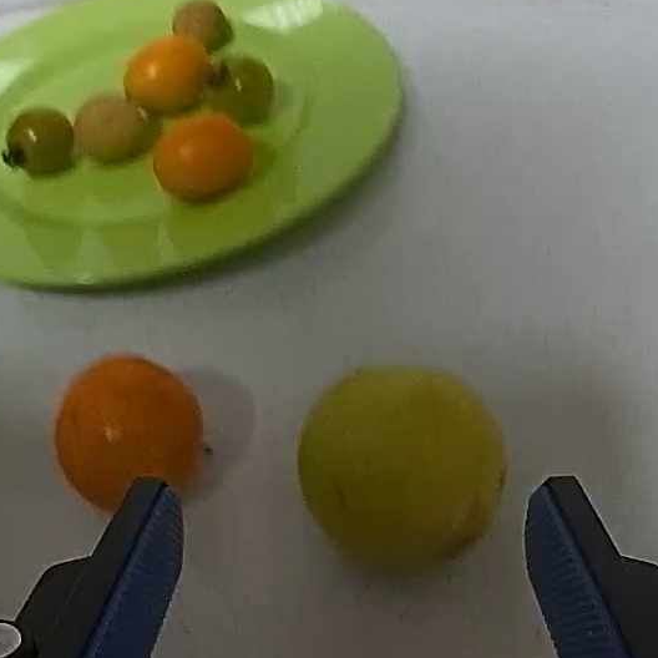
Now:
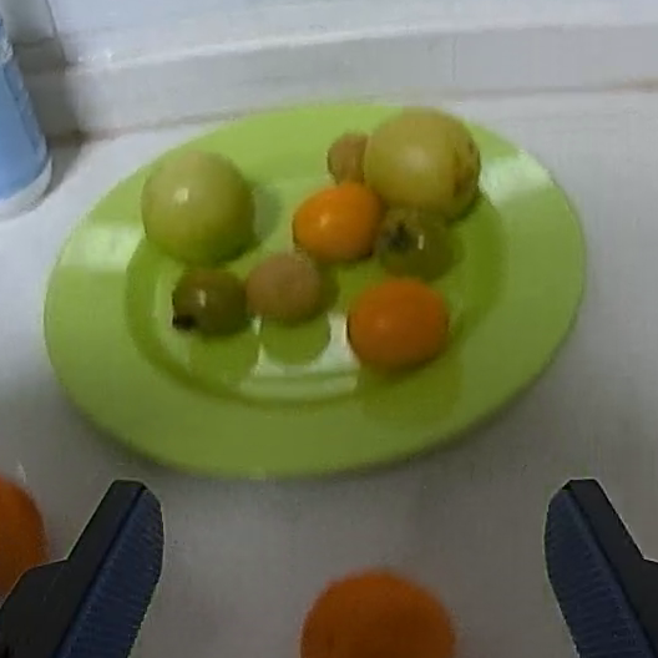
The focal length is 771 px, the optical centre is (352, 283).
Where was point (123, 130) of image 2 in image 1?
[4, 9]
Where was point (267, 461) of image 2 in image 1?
[65, 272]
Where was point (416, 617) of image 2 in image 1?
[159, 395]
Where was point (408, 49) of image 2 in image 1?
out of view
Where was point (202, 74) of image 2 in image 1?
out of view
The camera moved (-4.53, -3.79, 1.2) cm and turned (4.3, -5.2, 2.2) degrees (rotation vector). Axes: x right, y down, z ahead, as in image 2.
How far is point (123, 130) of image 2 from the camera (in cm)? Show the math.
In image 1: (4, 9)
Lens distortion: too large to triangulate
Depth ≈ 43.8 cm
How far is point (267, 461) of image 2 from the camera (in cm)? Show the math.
In image 1: (65, 272)
Lens distortion: too large to triangulate
Depth ≈ 23.6 cm
